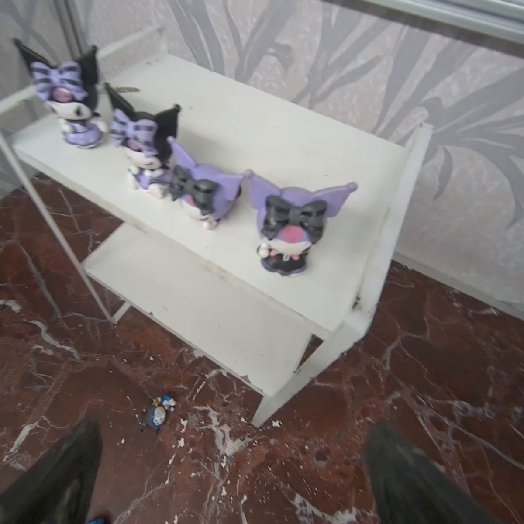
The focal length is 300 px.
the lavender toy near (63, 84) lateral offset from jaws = 107mm to the left
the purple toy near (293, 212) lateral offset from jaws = 34mm to the right
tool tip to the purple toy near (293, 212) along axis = 78mm
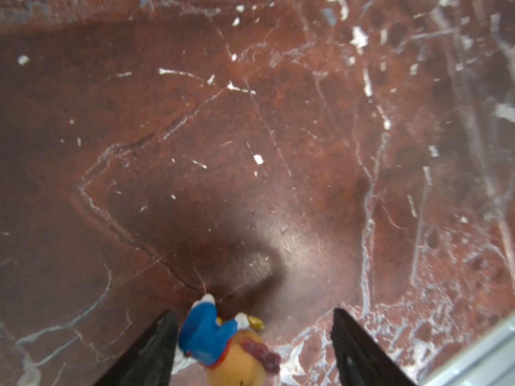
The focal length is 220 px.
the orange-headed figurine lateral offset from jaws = 7mm to the left
